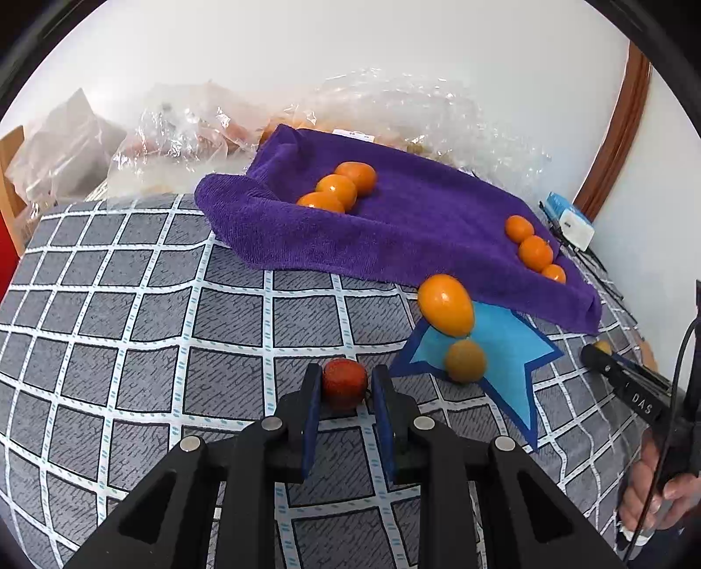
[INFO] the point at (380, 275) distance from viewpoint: 17 cm
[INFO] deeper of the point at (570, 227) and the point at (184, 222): The point at (570, 227)
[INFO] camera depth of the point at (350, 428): 11 cm
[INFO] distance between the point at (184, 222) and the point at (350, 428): 18 cm
